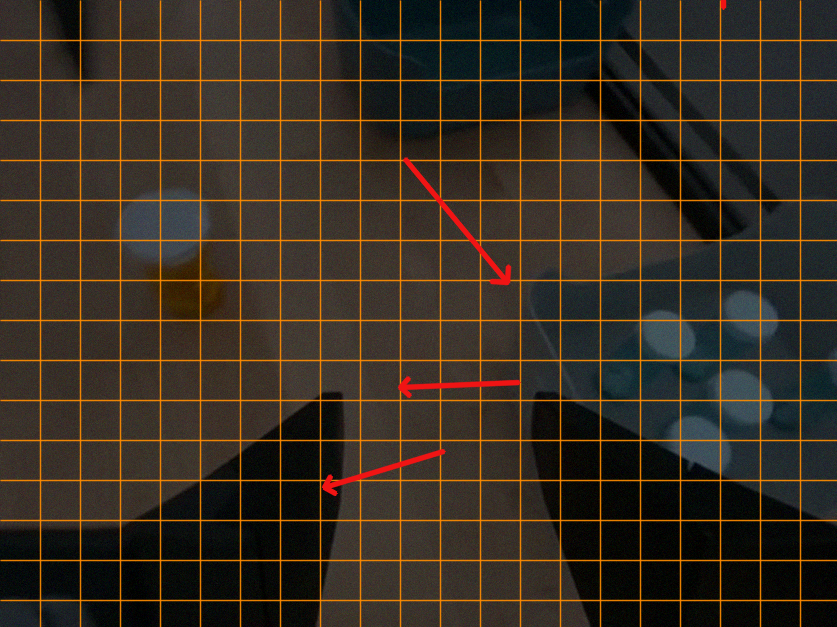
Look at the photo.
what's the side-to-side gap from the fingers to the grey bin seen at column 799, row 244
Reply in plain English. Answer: I'd say 225 mm to the right.
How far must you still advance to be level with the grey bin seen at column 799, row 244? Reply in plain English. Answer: Roughly 214 mm.
